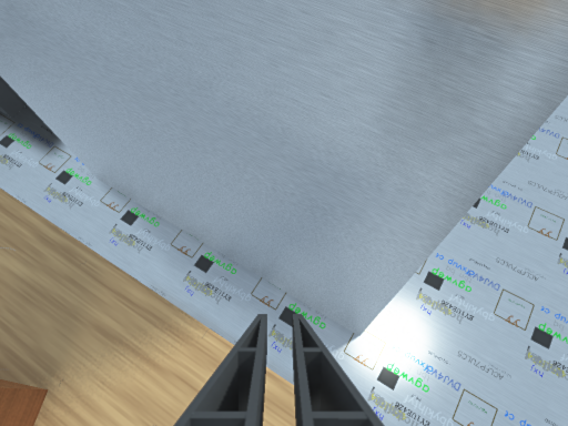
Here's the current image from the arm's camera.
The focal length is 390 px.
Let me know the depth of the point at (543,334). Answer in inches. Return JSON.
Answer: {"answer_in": 44.5}
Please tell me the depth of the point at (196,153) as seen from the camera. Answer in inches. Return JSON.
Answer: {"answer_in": 26.4}
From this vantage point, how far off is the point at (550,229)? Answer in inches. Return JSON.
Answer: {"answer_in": 50.0}
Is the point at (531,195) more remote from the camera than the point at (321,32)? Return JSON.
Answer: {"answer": true}
